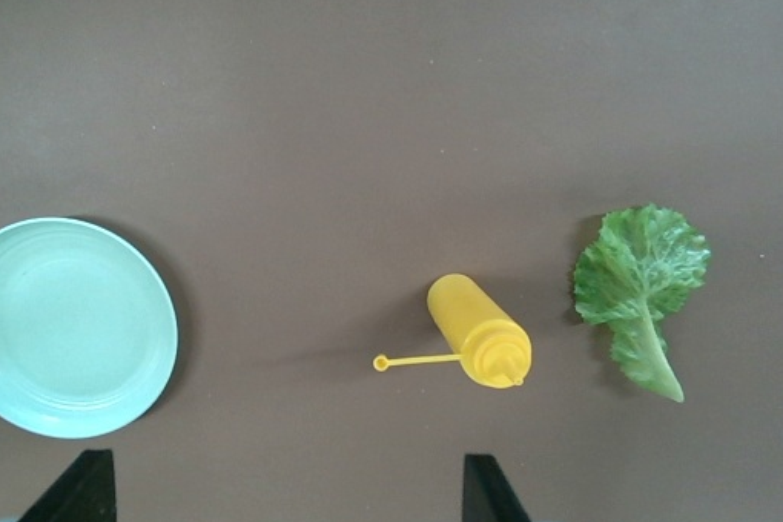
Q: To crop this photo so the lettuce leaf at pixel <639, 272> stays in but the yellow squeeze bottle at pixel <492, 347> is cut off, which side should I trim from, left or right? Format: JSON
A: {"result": "left"}
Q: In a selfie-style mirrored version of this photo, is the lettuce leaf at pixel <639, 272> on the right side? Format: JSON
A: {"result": "no"}
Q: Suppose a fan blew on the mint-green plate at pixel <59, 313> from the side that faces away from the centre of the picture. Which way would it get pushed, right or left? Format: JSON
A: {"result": "right"}
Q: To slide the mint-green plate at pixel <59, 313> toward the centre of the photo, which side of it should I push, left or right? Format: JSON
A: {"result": "left"}
